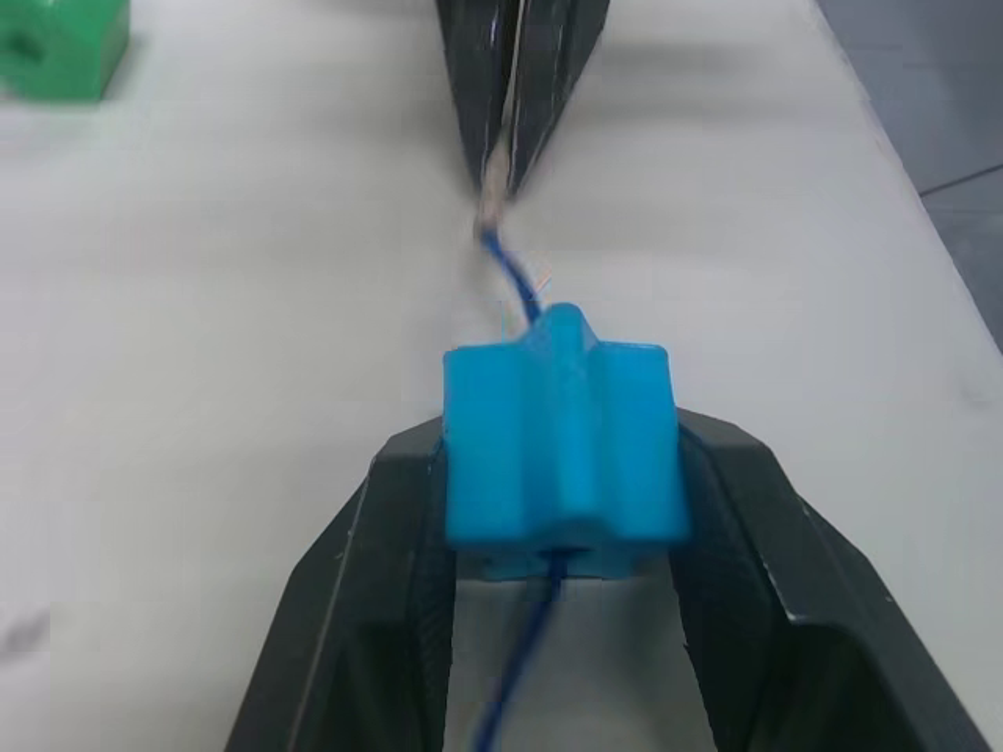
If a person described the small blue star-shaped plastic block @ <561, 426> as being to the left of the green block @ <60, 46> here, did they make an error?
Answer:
yes
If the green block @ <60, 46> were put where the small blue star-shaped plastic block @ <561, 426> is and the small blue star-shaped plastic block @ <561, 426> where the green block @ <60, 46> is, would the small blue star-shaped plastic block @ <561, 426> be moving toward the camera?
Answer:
no
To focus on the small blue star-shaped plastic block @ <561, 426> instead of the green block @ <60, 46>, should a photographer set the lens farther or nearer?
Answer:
nearer
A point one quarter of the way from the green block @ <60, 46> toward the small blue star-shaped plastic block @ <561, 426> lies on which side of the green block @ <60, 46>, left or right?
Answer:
right
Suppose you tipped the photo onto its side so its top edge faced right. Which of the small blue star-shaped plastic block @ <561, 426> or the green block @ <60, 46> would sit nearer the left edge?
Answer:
the small blue star-shaped plastic block
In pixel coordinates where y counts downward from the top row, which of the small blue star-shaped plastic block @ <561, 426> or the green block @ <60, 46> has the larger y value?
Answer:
the small blue star-shaped plastic block
